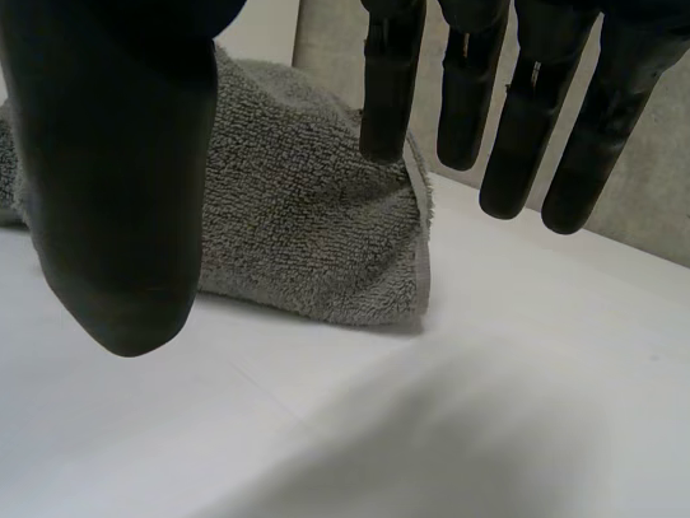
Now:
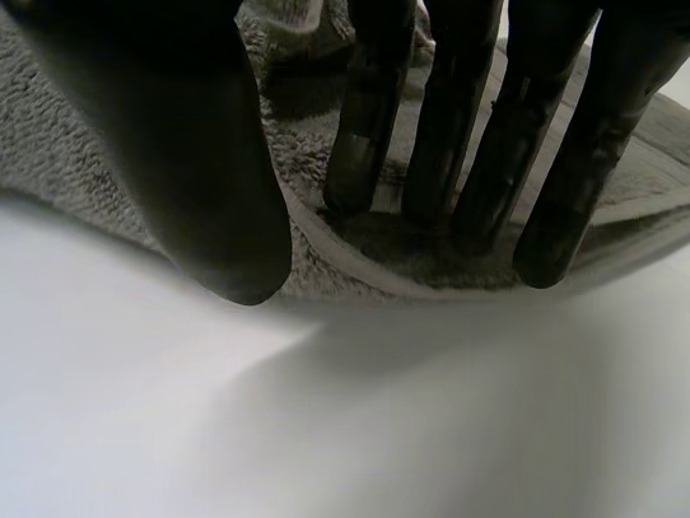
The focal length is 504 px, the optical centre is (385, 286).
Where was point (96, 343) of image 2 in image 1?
out of view
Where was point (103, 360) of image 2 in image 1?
out of view
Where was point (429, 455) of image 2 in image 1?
out of view
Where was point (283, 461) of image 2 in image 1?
out of view
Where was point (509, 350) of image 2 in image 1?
out of view
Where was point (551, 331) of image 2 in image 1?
out of view
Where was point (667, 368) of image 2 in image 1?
out of view
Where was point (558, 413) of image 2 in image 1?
out of view
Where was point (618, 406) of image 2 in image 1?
out of view
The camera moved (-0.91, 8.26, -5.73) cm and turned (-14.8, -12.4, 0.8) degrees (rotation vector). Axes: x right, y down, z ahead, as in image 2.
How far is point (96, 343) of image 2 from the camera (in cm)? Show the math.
In image 1: out of view, so can't triangulate
Estimated depth ~ 15.2 cm
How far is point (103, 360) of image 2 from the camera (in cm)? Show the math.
In image 1: out of view, so can't triangulate
Estimated depth ~ 14.8 cm
